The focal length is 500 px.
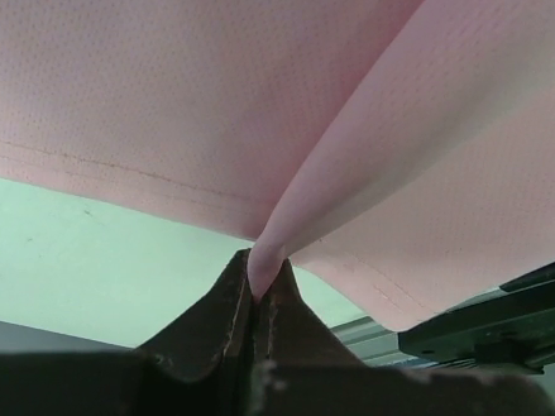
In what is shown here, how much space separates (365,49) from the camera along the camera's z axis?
90 mm

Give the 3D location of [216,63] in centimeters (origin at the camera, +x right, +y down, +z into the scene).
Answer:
(-1.1, -2.7, 9.4)

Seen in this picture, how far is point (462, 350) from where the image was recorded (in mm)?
241

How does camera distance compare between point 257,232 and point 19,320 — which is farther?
point 19,320

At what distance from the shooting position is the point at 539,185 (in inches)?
4.78

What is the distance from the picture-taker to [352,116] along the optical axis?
101 mm

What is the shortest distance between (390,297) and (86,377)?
0.149 metres

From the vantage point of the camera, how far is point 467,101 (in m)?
0.093

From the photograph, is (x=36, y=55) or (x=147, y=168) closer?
(x=36, y=55)

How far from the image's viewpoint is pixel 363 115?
9.9 cm

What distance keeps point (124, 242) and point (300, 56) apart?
9.8 centimetres

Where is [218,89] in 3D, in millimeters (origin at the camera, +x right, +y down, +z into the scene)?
(-12, -24, 99)

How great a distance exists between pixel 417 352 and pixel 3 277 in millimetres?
187

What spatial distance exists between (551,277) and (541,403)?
0.538ft

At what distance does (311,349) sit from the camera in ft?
0.259

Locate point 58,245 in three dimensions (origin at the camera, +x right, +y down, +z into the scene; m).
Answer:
(-0.074, 0.013, 0.167)

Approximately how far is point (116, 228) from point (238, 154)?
0.058 meters

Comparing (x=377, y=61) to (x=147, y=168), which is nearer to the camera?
(x=377, y=61)

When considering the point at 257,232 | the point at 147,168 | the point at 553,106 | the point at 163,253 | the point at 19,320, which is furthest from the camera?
the point at 19,320

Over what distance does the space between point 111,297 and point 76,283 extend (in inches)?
0.72

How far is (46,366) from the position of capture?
0.034 metres

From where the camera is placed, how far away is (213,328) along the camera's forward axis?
0.292 ft

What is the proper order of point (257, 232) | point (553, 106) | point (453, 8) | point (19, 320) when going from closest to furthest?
point (453, 8)
point (553, 106)
point (257, 232)
point (19, 320)
